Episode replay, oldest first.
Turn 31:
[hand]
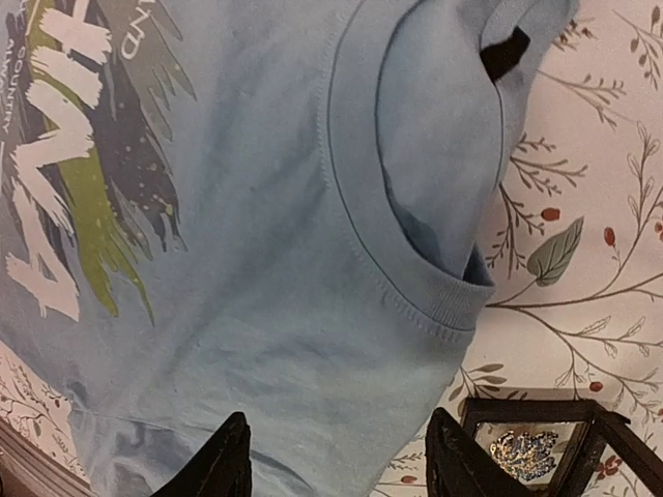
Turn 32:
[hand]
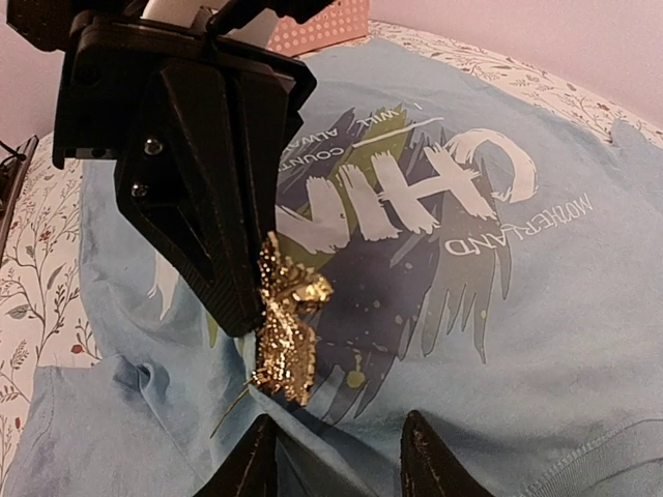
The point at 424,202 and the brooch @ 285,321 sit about 6.8 inches from each other.
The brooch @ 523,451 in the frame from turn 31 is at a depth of 4.9 inches.
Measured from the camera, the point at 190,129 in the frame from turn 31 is 5.9 inches away.
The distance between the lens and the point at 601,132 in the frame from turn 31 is 4.4 inches.
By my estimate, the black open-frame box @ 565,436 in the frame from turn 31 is 4.9 inches from the camera.
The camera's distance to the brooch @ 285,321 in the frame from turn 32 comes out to 3.1 inches.
